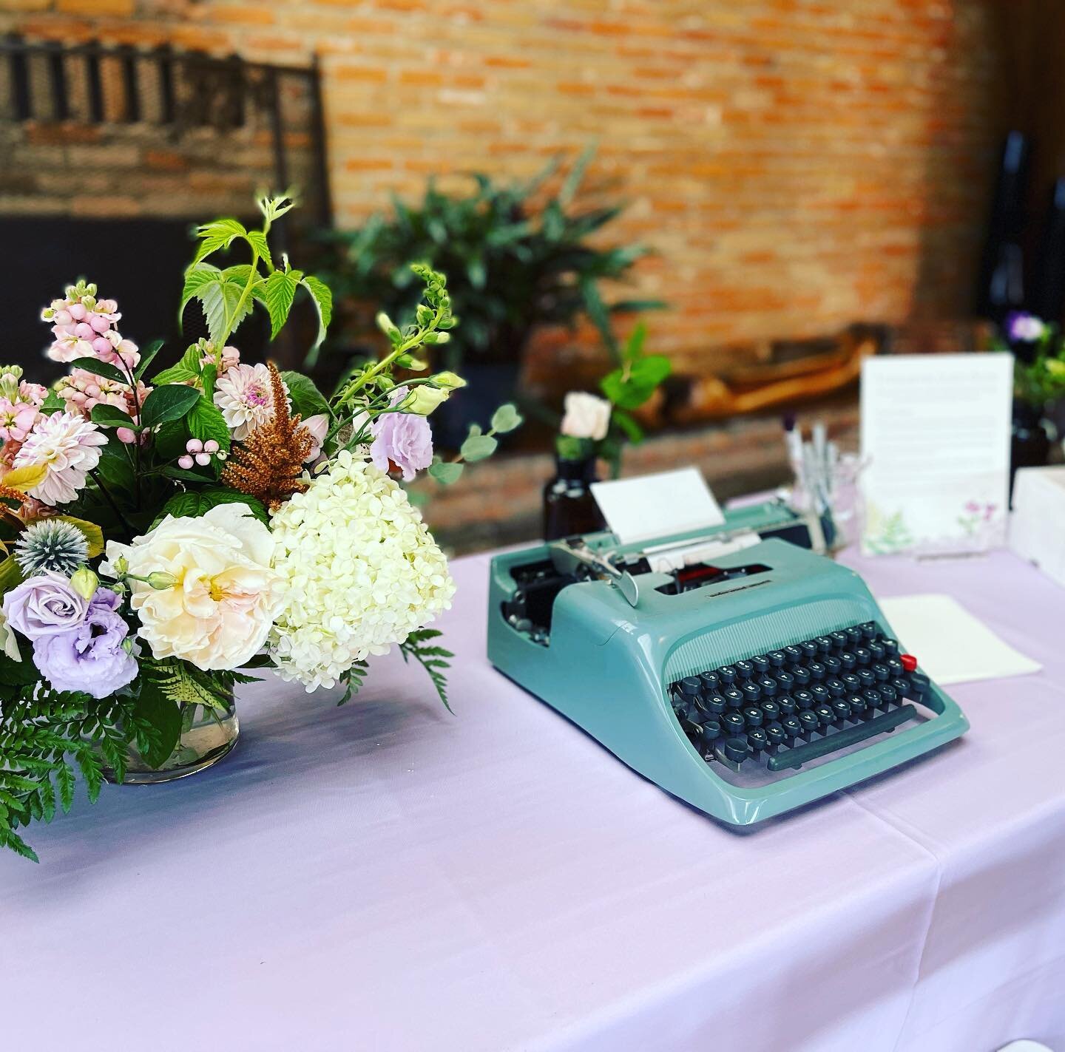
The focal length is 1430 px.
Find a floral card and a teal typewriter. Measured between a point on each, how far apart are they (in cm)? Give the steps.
Floral card: pixel (936, 452), depth ≈ 166.6 cm
Teal typewriter: pixel (718, 659), depth ≈ 123.0 cm
Gap in the image plane ≈ 36.9 cm
Depth gap = 166.6 - 123.0 = 43.6 cm
Total distance = √(gap in the image plane² + depth gap²) = √(36.9² + 43.6²) = 57.1 cm
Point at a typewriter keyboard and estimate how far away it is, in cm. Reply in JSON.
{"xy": [800, 699], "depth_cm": 121.1}
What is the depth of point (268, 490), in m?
1.138
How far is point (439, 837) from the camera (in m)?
1.140
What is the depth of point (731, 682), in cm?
121.2
